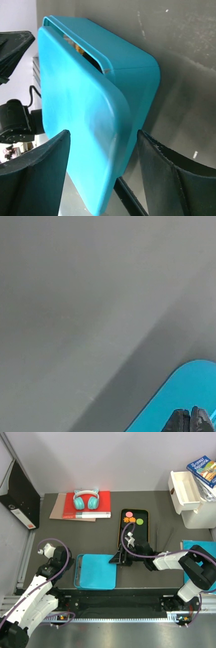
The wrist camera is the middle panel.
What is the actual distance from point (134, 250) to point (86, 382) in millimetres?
70

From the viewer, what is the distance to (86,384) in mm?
202

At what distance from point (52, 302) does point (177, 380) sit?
0.075 m

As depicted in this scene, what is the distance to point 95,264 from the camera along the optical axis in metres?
0.197

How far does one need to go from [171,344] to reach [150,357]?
0.047 feet

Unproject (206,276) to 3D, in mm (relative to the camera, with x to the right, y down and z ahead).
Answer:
(54, -26, 215)

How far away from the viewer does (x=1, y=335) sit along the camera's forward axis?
18.9cm

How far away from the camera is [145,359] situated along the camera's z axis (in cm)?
21.0

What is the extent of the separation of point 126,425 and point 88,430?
2.0cm

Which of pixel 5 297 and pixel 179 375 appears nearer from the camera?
pixel 5 297

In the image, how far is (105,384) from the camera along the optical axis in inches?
8.09

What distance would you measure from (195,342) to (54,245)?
8.9cm

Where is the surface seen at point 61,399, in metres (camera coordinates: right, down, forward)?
(-0.022, 0.038, 0.200)

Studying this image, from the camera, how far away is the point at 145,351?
0.687 ft

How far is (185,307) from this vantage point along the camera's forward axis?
0.213m

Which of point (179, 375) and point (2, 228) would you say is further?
point (179, 375)

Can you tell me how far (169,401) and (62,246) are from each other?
9.0cm

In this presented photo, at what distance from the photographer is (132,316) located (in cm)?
20.5

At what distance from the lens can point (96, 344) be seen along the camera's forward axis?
20.1 centimetres

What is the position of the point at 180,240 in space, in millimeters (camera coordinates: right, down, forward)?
(38, -44, 208)
